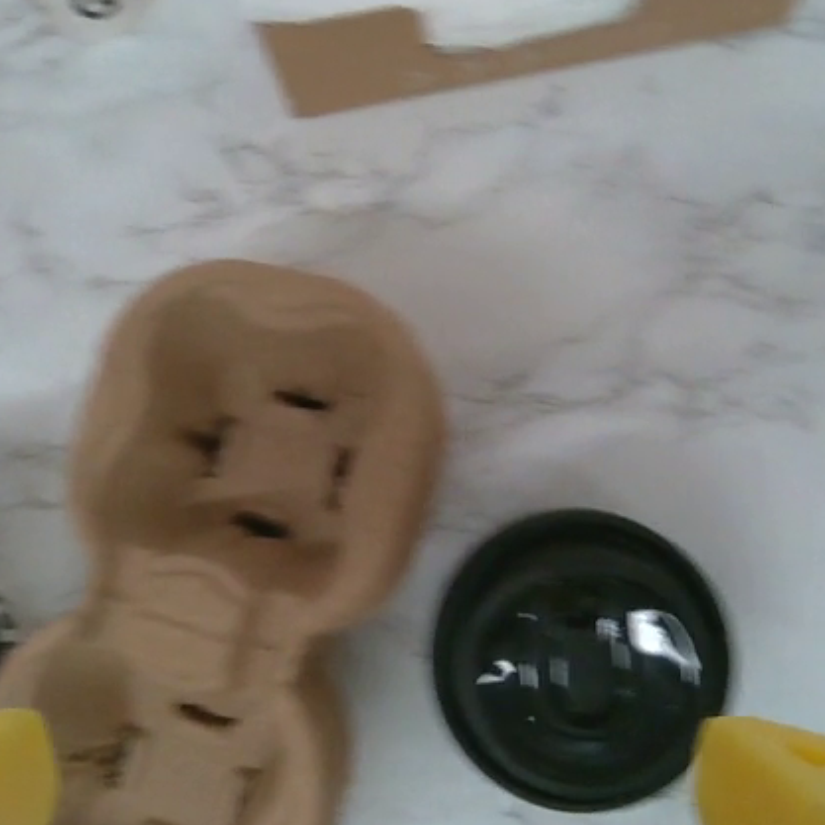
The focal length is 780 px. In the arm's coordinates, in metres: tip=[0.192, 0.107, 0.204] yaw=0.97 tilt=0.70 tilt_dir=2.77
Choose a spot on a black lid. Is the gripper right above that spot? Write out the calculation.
Black lid: pixel (578, 649)
Spot straight below the gripper: (467, 680)
Gap right in the image: about 0.033 m
Gap up in the image: about 0.010 m
Image right, in the arm's axes = (cos(yaw), sin(yaw)) = (cos(0.97), sin(0.97)) = (0.565, 0.825)
Image up, in the arm's axes = (-sin(yaw), cos(yaw)) = (-0.825, 0.565)
Move = gap right * image right + gap up * image up = 0.033 * (0.565, 0.825) + 0.010 * (-0.825, 0.565) = (0.010, 0.033) m
Target = tip + move = (0.192, 0.107) + (0.010, 0.033) = (0.202, 0.140) m
Length of the move = sqrt(0.010^2 + 0.033^2) = 0.034 m
Lined up (within 0.02 m)? 0.034 >= 0.02, so no
